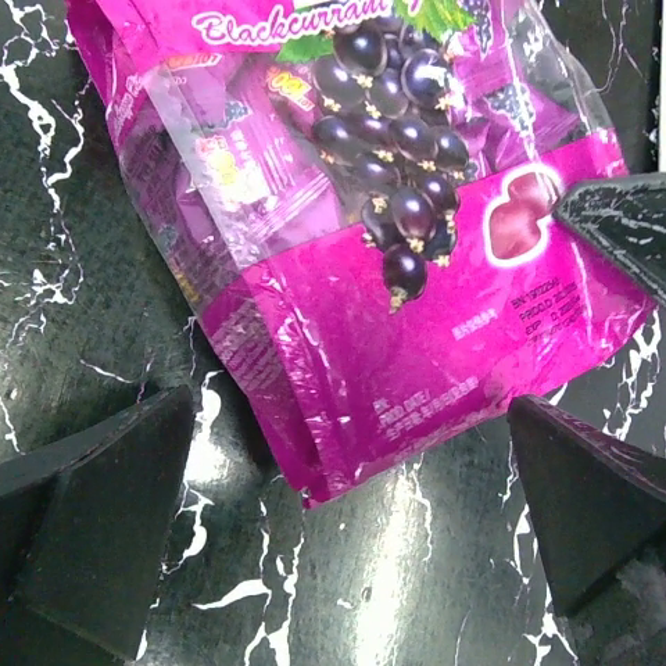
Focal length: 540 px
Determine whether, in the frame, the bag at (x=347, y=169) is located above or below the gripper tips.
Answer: above
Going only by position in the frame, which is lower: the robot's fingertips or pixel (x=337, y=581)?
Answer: pixel (x=337, y=581)
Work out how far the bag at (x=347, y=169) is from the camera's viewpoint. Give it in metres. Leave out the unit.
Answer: 0.138
